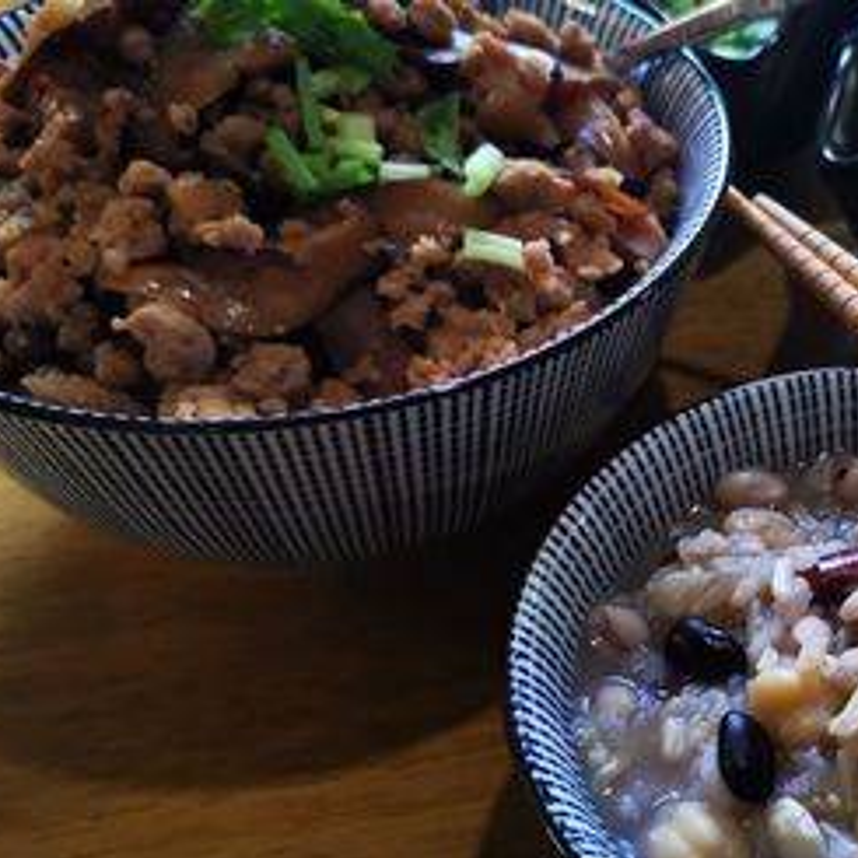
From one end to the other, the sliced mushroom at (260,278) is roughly 0.04 m.
